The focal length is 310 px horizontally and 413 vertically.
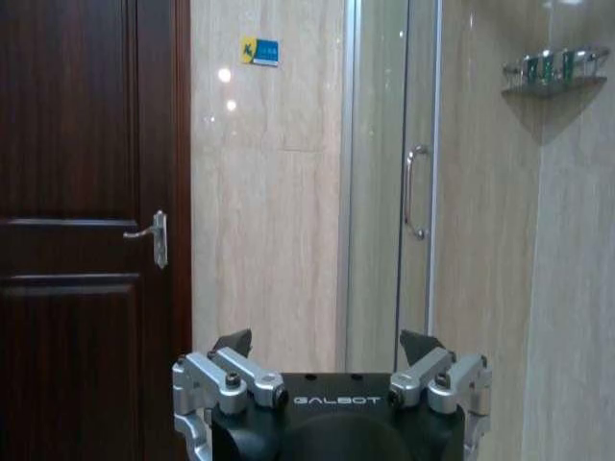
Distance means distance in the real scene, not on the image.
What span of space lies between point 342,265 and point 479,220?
67.0cm

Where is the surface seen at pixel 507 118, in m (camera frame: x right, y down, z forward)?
(0.873, -0.385, 1.377)

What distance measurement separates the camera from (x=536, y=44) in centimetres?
138.7

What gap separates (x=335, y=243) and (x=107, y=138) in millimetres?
868

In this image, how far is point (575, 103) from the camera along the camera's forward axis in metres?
1.325

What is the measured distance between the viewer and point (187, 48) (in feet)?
3.329

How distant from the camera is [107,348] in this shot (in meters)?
1.114

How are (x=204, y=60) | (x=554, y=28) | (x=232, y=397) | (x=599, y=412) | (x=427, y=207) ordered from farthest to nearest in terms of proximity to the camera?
1. (x=554, y=28)
2. (x=599, y=412)
3. (x=204, y=60)
4. (x=427, y=207)
5. (x=232, y=397)

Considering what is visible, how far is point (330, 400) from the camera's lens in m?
0.139

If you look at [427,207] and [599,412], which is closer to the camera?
[427,207]

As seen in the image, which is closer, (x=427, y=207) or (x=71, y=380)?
(x=427, y=207)

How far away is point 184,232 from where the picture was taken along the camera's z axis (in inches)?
40.92

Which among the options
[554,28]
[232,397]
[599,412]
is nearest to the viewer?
[232,397]

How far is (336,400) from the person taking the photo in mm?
139

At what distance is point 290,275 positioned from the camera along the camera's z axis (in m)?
1.167

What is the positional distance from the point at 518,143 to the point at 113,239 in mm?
1704

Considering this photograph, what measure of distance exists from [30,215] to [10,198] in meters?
0.068

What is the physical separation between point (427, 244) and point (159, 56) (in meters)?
1.023

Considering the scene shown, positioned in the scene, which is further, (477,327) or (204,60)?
(477,327)

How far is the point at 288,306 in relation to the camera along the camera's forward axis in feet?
3.848

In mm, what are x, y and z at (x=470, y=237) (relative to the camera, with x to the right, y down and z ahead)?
(699, 14, 1368)

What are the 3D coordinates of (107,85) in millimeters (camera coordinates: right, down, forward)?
(-715, -385, 1068)

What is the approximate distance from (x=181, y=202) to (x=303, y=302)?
513 mm
